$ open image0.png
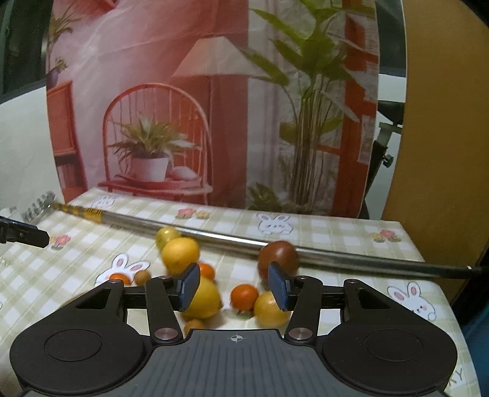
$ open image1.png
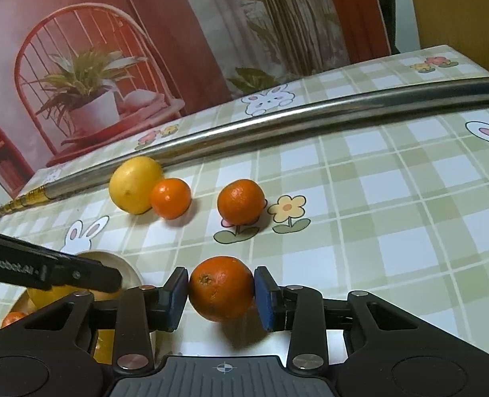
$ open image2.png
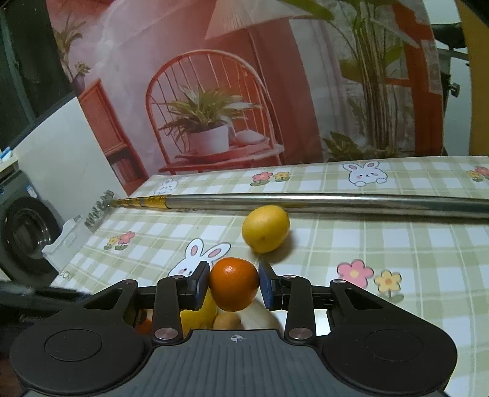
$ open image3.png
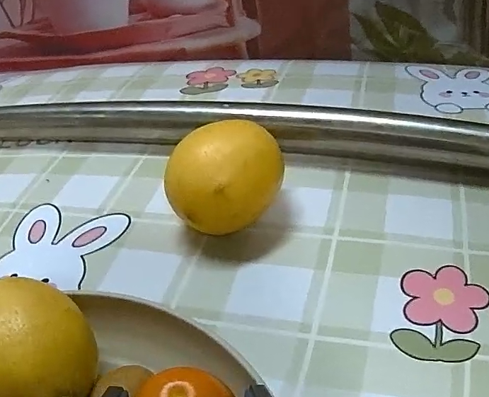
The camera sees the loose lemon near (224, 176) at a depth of 24.0 centimetres.
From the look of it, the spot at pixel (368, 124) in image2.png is 49.6 centimetres from the camera.
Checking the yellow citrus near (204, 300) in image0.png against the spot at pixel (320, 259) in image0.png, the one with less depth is the yellow citrus near (204, 300) in image0.png.
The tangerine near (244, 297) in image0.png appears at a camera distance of 27.2 centimetres.
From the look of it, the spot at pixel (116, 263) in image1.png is 22.0 centimetres from the camera.
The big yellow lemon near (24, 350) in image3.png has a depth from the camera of 15.8 centimetres.
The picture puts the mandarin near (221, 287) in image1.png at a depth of 13.0 centimetres.
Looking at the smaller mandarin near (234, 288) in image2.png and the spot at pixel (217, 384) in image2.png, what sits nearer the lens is the spot at pixel (217, 384) in image2.png.
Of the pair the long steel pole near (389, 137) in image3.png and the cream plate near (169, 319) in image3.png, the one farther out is the long steel pole.
